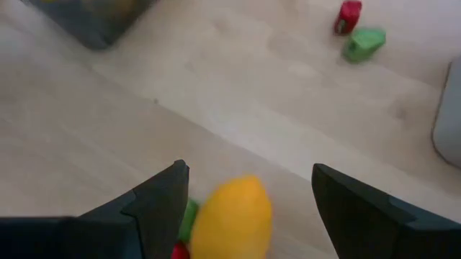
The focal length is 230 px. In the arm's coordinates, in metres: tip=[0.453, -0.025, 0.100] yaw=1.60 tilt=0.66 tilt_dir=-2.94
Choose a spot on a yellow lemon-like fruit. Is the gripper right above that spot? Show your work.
Yellow lemon-like fruit: pixel (234, 216)
Where the gripper would land: (259, 182)
Error right in the picture ≈ -0.017 m
Error up in the picture ≈ -0.024 m
Picture right, in the arm's axes = (cos(yaw), sin(yaw)) = (cos(1.60), sin(1.60)) = (-0.029, 1.000)
Picture up, in the arm's axes = (-sin(yaw), cos(yaw)) = (-1.000, -0.029)
Move = error right · picture right + error up · picture up = -0.017 · (-0.029, 1.000) + (-0.024) · (-1.000, -0.029) = (0.024, -0.016) m
New position = tip + move = (0.453, -0.025) + (0.024, -0.016) = (0.477, -0.041) m
Length of the move = √(0.024² + (-0.016)²) = 0.029 m
Lined up (within 0.02 m)? 0.029 ≥ 0.02, so no
